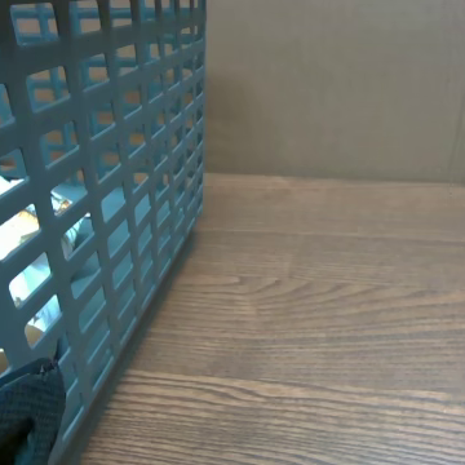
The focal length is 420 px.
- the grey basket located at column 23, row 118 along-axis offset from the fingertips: 7 cm
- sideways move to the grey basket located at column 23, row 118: Left 9 cm
